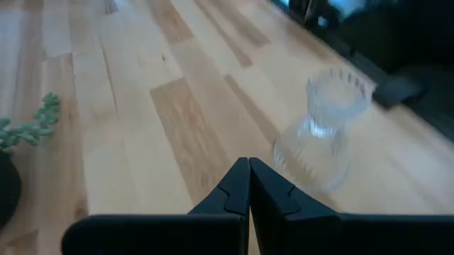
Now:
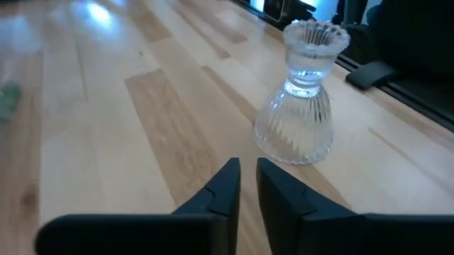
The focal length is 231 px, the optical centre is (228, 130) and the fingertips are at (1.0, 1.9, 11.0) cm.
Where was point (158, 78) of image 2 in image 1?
[182, 90]
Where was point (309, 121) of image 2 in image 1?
[326, 154]
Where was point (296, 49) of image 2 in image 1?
[315, 102]
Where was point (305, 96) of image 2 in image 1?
[324, 138]
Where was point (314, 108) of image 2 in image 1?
[332, 145]
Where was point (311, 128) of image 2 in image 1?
[327, 160]
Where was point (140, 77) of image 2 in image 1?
[165, 87]
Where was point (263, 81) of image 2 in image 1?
[285, 96]
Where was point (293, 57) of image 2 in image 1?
[312, 107]
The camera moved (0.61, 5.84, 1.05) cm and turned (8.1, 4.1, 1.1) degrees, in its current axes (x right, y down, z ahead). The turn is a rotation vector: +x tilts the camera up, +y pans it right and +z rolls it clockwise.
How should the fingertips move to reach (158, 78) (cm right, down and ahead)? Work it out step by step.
Same point in image 1: (182, 90)
Lens distortion: small
Corrected for the turn = (182, 90) rotated by (-8.1, -4.1, -1.1) degrees = (165, 124)
Parallax in y = 124 − 78 = 46 px
Pixels from centre = 124 − 130 = -6 px
Depth = (focal length × move down − pixels from centre × move ahead) / parallax = (231 × 5.84 − (-6) × 1.05) / 46 = (1349.04 − (-6.3)) / 46 = 1355.34 / 46 = 29.5 cm
Right of the camera = (x − centre x) × depth / focal length = (158 − 228) × 29.5 / 231 = -8.9 cm
Down from the camera = (y − centre y) × depth / focal length = (78 − 130) × 29.5 / 231 = -6.6 cm
Offset = (right, down, depth) − fingertips = (-8.9, -6.6, 29.5) − (1.0, 1.9, 11.0) = (-9.9, -8.5, 18.5) cm
Would the fingertips close on that exact spot? no
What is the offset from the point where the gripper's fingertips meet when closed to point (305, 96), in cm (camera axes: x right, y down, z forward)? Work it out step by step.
Same point in image 1: (324, 138)
Lens distortion: small
Corrected for the turn = (324, 138) rotated by (-8.1, -4.1, -1.1) degrees = (307, 169)
Parallax in y = 169 − 96 = 73 px
Pixels from centre = 169 − 130 = 39 px
Depth = (focal length × move down − pixels from centre × move ahead) / parallax = (231 × 5.84 − 39 × 1.05) / 73 = (1349.04 − 40.95) / 73 = 1308.09 / 73 = 17.9 cm
Right of the camera = (x − centre x) × depth / focal length = (305 − 228) × 17.9 / 231 = 6.0 cm
Down from the camera = (y − centre y) × depth / focal length = (96 − 130) × 17.9 / 231 = -2.6 cm
Offset = (right, down, depth) − fingertips = (6.0, -2.6, 17.9) − (1.0, 1.9, 11.0) = (5.0, -4.5, 6.9) cm
Would the fingertips close on that exact spot? no
